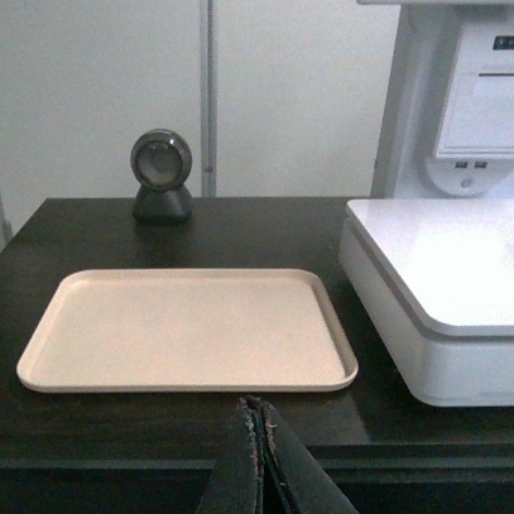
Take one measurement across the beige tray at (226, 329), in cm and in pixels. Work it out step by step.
Physical size: about 30.8 cm
Opposite edges: (35, 331), (342, 329)
Apparent size = sqrt((342 - 35)^2 + (331 - 329)^2) = 307 px
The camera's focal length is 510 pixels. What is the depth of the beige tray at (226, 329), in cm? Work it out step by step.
Distance from the camera = focal length * physical size / apparent size = 510 * 30.8 / 307 = 51.2 cm
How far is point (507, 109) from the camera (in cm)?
59.0
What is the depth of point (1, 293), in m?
0.603
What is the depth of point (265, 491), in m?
0.087
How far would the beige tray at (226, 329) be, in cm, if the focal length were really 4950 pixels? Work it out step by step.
Distance from the camera = focal length * physical size / apparent size = 4950 * 30.8 / 307 = 496.6 cm
